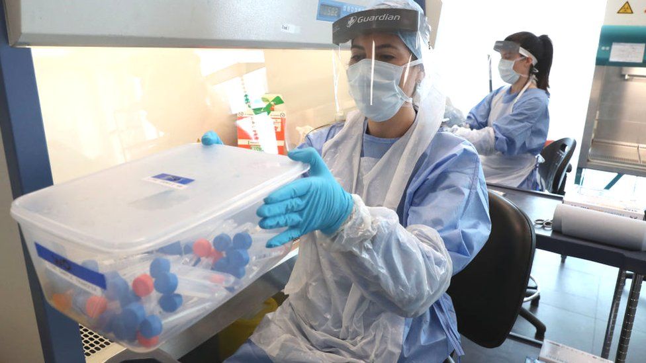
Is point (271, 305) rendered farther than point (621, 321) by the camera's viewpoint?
No

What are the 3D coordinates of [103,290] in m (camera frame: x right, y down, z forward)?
(-0.29, 0.14, 0.60)

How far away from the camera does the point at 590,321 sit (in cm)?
252

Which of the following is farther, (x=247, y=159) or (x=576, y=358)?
(x=576, y=358)

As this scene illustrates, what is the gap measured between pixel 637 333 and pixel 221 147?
2517mm

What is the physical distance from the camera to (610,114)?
3922 mm

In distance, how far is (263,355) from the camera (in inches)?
44.0

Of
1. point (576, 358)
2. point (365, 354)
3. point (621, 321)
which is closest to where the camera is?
point (365, 354)

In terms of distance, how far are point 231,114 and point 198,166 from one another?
0.91 meters

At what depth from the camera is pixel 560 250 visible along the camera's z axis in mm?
1632

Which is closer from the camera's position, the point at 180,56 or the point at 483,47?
the point at 180,56

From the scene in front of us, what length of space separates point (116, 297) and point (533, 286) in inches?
107

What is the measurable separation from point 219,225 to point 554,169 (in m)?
2.83

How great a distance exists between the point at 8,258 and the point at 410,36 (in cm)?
102

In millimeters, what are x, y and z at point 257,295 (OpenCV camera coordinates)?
(-202, 349, 1396)

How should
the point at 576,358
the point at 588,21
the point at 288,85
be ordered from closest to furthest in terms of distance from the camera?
1. the point at 576,358
2. the point at 288,85
3. the point at 588,21

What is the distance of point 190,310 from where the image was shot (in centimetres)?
66

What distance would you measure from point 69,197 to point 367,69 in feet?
2.58

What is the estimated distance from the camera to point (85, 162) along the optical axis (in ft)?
3.82

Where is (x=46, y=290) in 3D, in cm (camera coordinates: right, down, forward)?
(-42, 17, 69)

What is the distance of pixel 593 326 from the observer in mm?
2471

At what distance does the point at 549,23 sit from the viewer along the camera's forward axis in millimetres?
3895

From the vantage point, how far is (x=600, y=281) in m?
2.96
